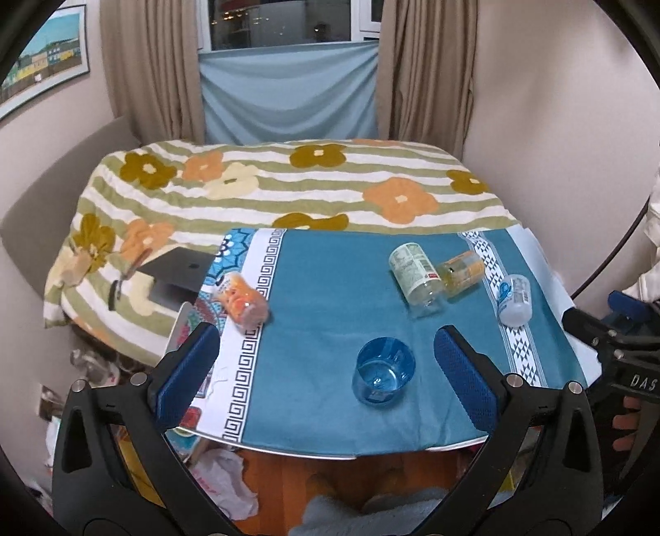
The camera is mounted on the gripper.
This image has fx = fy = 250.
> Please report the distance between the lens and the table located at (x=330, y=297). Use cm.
Approximately 41.0 cm
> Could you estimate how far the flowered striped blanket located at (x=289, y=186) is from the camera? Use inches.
Approximately 38.7 in
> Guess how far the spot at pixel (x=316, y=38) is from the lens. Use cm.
Approximately 109.9 cm
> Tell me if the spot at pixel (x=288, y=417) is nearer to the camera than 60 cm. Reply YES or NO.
YES
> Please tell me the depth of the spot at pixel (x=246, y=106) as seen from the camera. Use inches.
Approximately 53.0 in
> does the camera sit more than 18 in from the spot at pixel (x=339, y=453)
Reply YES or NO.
NO
